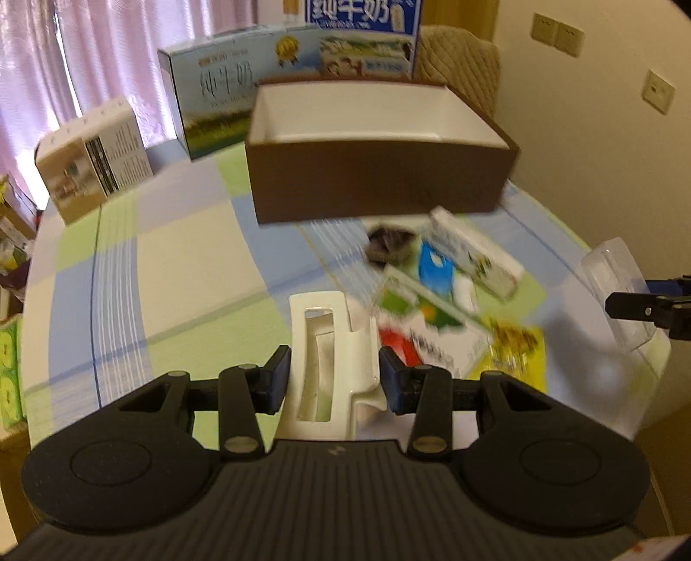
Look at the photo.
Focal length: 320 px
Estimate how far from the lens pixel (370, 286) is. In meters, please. 0.352 m.
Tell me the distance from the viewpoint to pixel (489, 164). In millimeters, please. 367 mm.
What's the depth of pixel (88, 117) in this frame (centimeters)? 37.1 cm.
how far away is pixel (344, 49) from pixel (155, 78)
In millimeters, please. 1044 mm.
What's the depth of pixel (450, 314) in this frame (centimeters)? 26.1 cm.
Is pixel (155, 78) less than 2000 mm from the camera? Yes.
